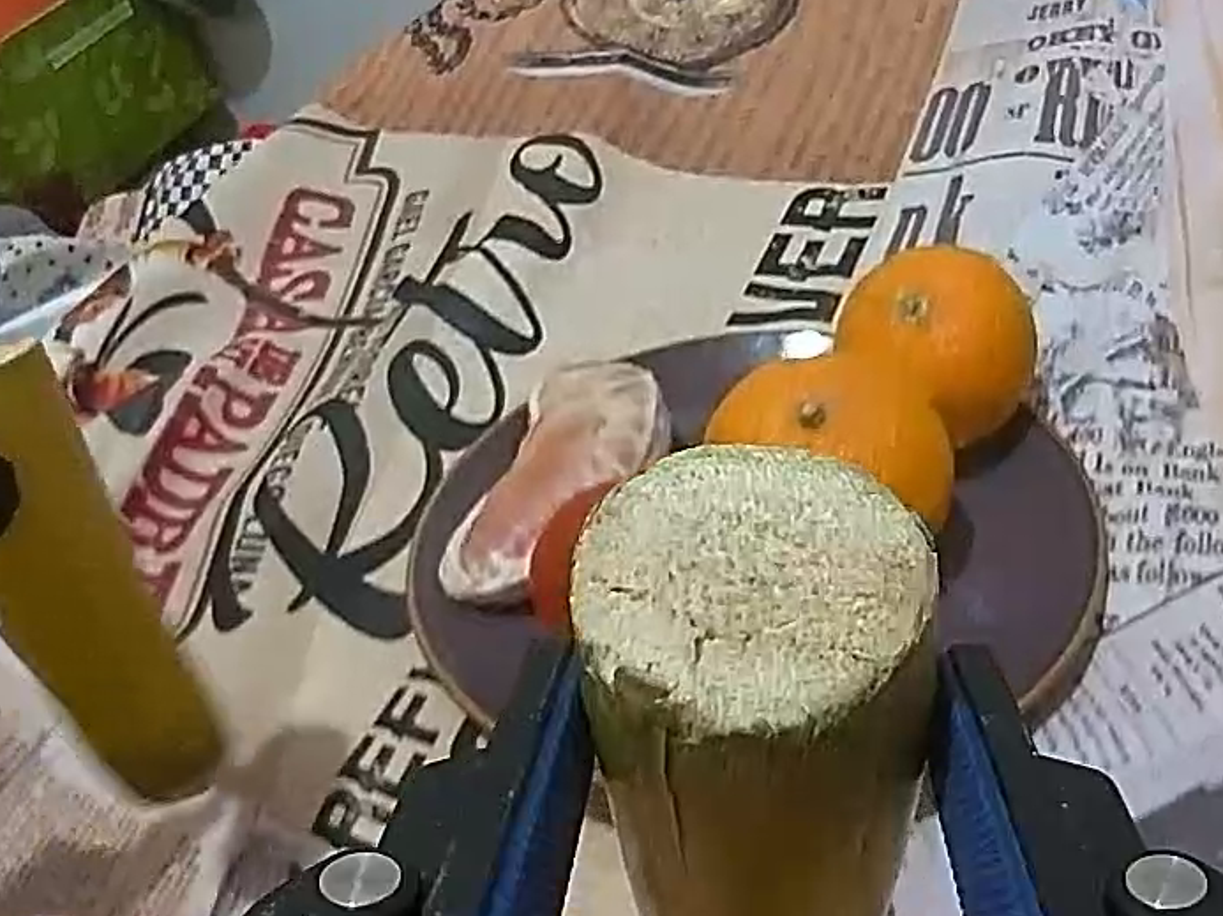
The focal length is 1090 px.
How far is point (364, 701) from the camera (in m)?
0.292
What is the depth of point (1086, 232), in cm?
39.8
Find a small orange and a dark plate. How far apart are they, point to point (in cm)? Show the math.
Small orange: pixel (846, 408), depth ≈ 27.5 cm
Dark plate: pixel (1022, 551), depth ≈ 28.6 cm
Offset in the image plane ≈ 6.2 cm
Depth offset = 28.6 - 27.5 = 1.1 cm
Distance = √(offset in the image plane² + depth offset²) = √(6.2² + 1.1²) = 6.3 cm
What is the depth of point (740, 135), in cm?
49.9
